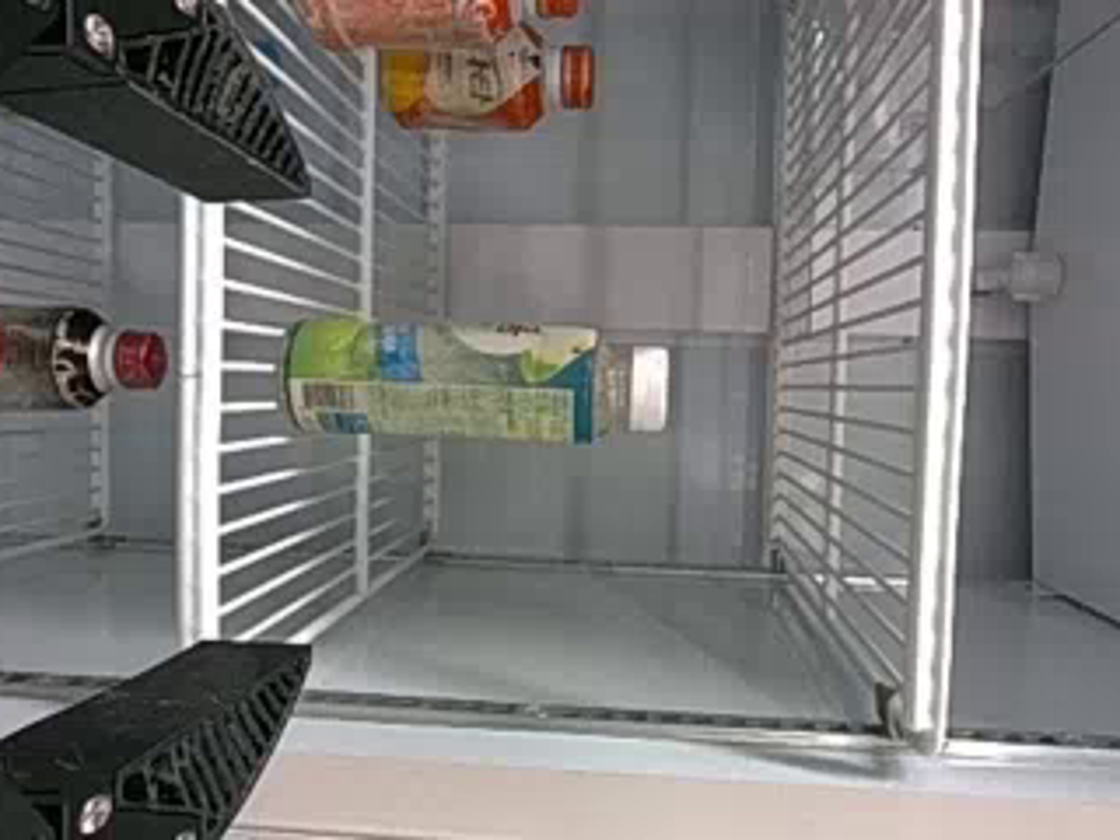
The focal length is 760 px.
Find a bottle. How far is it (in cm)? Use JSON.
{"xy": [43, 358], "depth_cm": 45.5}
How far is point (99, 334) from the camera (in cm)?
47.8
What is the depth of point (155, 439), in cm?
65.4
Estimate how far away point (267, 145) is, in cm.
17.1
